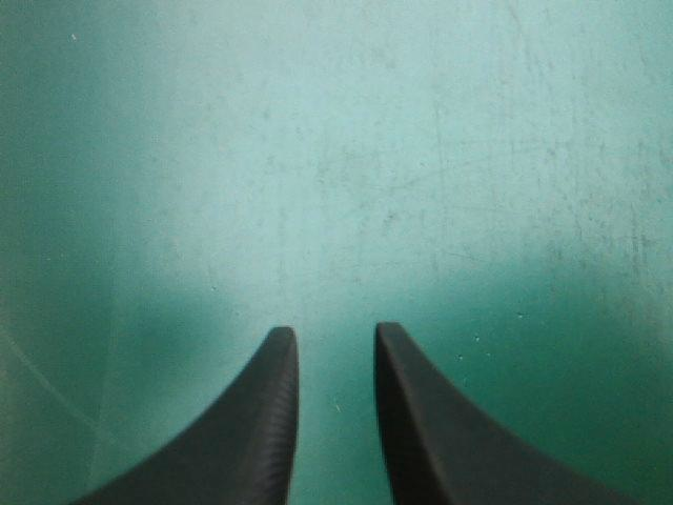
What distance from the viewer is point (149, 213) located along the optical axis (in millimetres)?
220

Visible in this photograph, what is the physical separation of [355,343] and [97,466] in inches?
4.64

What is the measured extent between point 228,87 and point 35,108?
7.8 cm

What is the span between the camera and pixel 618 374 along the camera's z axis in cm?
30.7

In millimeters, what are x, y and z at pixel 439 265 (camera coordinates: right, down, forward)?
(55, 20, 270)

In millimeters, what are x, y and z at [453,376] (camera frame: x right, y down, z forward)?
(62, 76, 267)

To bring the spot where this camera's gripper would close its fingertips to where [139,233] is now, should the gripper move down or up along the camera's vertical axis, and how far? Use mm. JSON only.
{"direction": "up", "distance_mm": 29}

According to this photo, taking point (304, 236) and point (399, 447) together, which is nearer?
point (399, 447)

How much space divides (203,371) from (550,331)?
19.0cm

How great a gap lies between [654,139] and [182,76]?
0.294 meters

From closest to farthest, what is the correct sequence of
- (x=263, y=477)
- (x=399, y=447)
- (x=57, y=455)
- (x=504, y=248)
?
1. (x=263, y=477)
2. (x=399, y=447)
3. (x=57, y=455)
4. (x=504, y=248)

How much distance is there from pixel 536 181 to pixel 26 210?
10.03 inches

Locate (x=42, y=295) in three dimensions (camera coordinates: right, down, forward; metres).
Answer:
(-0.112, 0.026, 0.202)

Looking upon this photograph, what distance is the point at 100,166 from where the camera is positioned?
0.704 ft

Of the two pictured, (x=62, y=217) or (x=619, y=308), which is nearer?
(x=62, y=217)

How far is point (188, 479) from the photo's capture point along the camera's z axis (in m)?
0.064

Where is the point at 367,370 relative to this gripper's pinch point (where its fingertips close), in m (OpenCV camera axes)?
(0.015, 0.038, 0.130)

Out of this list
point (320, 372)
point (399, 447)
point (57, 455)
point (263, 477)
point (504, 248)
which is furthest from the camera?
point (504, 248)

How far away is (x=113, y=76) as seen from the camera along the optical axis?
22.0cm

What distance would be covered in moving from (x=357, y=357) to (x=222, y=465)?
7.31 inches

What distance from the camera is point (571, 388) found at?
11.56 inches

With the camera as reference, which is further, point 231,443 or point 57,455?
point 57,455

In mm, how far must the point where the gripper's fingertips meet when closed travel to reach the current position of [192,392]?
122

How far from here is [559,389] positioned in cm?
29.0

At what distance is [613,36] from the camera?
334 millimetres

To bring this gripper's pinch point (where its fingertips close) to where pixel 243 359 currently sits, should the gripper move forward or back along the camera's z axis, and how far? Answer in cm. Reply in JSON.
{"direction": "forward", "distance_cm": 10.9}

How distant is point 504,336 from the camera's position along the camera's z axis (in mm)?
281
